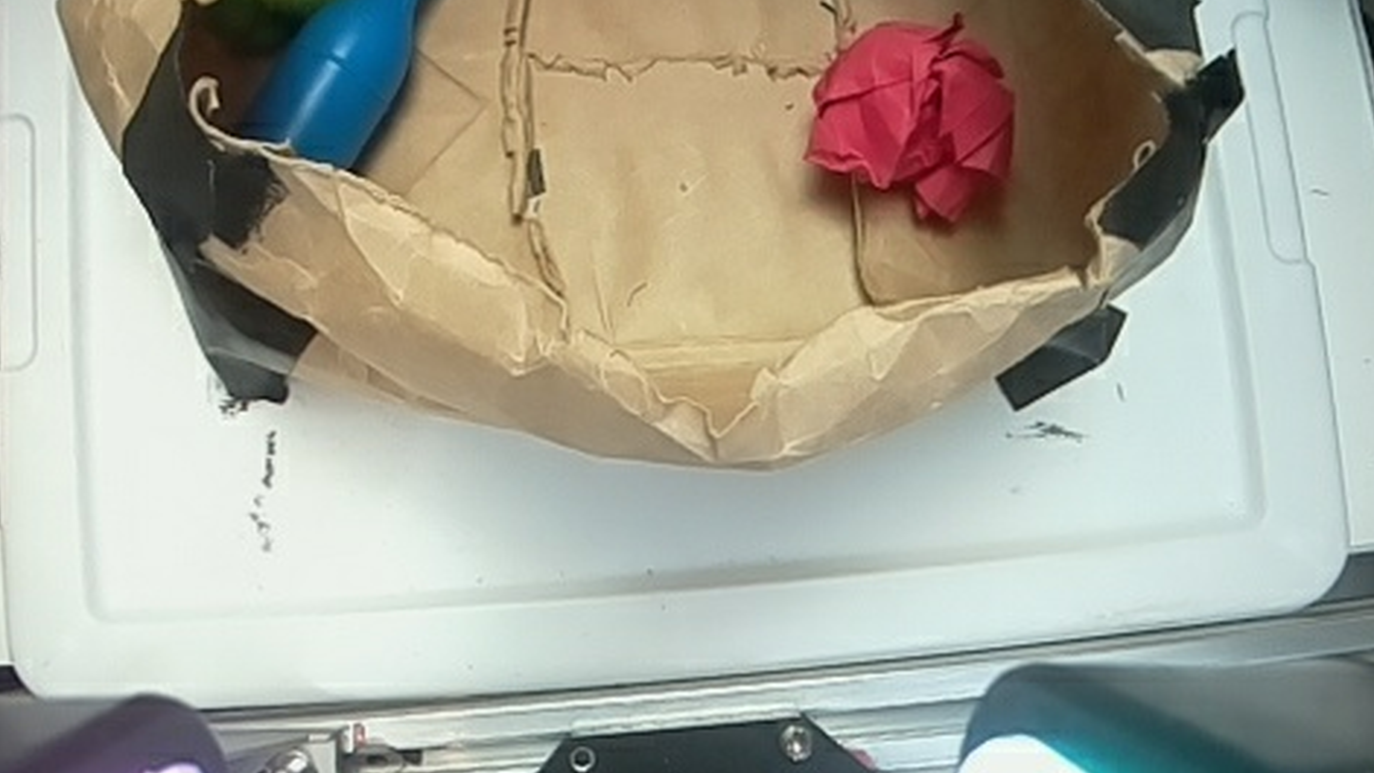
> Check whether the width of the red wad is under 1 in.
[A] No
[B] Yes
A
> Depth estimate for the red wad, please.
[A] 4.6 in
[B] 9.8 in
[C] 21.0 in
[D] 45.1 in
B
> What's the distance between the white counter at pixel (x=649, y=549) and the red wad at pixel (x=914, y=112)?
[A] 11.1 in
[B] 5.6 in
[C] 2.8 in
B
